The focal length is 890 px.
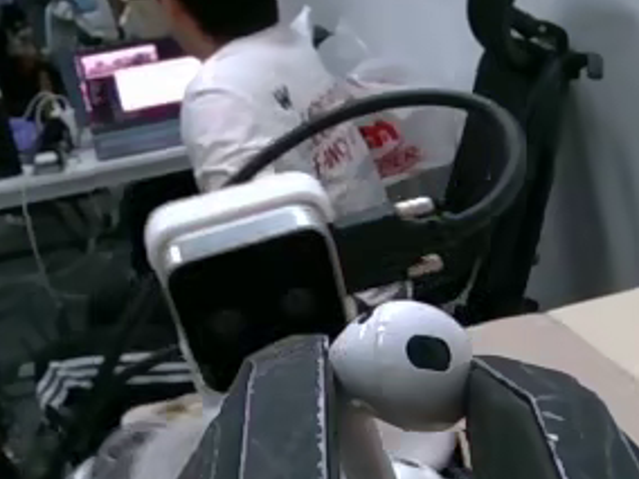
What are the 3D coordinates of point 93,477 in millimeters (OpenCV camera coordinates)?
(-81, 85, 313)

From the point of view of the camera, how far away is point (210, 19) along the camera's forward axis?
1.289m

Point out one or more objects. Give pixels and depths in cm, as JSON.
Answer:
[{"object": "earbud", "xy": [399, 372], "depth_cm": 9.6}]

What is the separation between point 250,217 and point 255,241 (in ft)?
0.034

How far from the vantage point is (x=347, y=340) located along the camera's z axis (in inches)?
3.94

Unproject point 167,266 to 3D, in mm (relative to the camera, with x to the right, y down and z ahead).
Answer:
(-36, 7, 211)

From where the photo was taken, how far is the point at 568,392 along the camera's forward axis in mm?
80

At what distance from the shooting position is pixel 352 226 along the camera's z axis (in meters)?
0.226

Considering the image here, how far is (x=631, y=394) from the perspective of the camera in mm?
633

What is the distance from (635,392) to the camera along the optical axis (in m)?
0.635

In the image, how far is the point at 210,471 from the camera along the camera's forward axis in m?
0.070

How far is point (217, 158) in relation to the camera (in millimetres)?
1212
